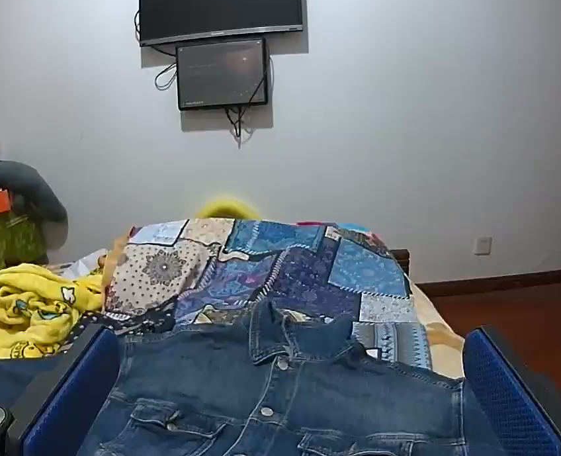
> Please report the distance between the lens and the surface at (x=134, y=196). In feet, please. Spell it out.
Six feet.
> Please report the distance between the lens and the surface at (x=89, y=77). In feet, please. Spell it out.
Six feet.
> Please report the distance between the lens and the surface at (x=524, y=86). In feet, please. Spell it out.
Five feet.
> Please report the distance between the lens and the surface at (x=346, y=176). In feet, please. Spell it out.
Six feet.
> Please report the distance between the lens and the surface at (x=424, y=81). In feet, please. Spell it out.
Five feet.
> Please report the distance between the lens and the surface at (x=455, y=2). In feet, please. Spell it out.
Five feet.
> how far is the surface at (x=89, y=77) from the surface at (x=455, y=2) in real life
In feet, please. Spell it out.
Six feet.
